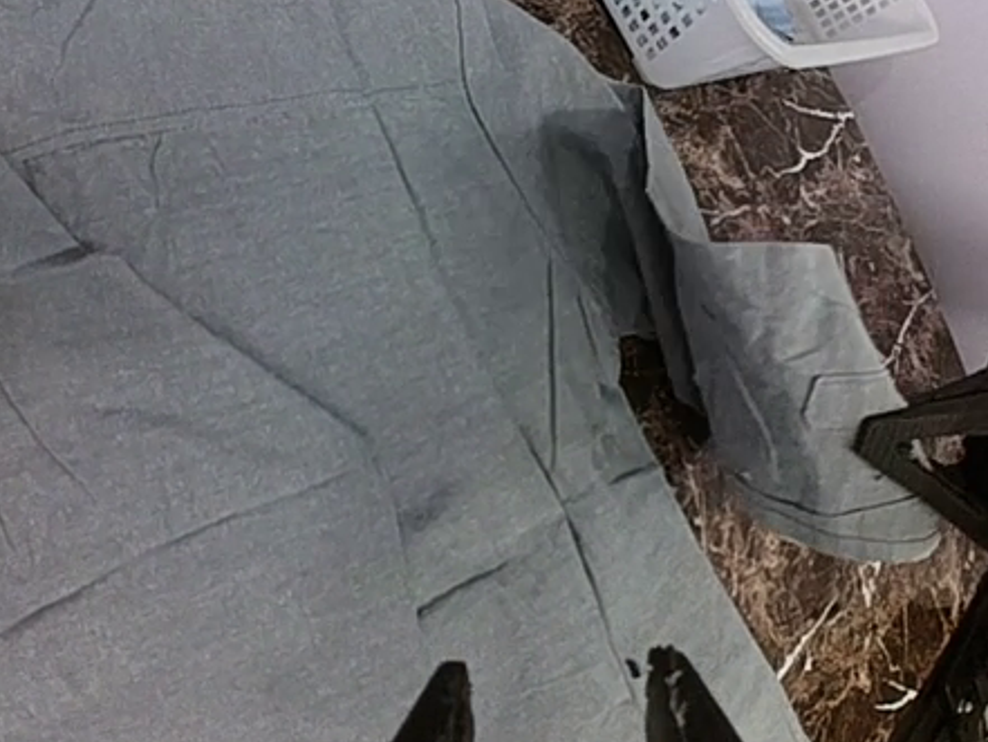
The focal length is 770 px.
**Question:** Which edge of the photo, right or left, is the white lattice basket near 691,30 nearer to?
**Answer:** right

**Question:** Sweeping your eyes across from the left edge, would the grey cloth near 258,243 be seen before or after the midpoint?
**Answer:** before

